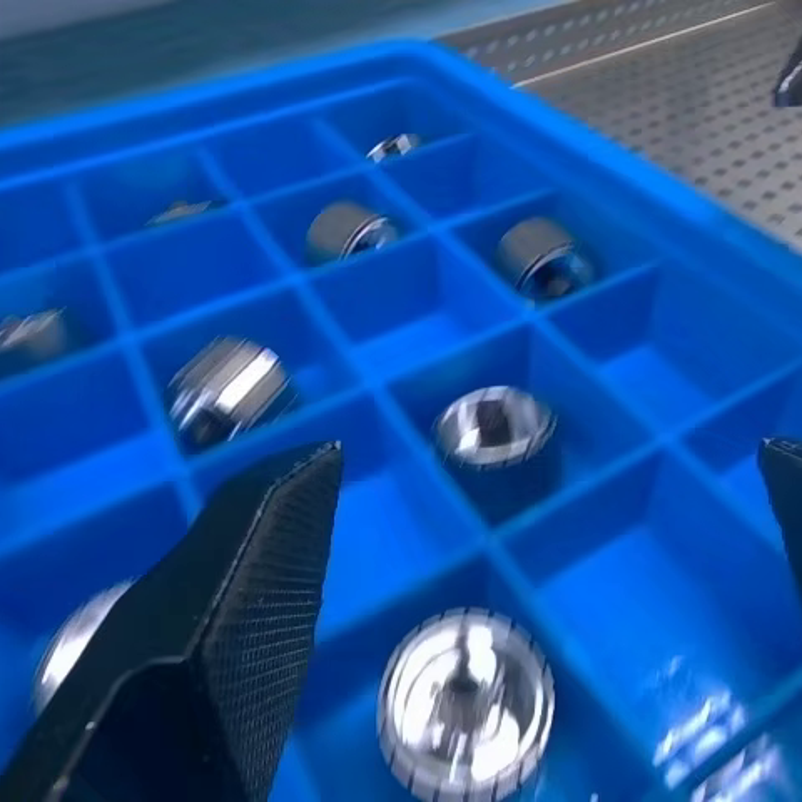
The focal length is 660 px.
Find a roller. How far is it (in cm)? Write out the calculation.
Position in the image: (463, 700)
Edges: (378, 704), (555, 704)
Apparent span = 555 − 378 = 177 px
Real span ≈ 3.5 cm
Distance from the camera = focal length × real span / apparent span = 660 × 3.5 / 177 = 13.1 cm
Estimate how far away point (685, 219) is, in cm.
19.5
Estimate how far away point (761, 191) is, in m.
0.32
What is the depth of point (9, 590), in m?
0.14
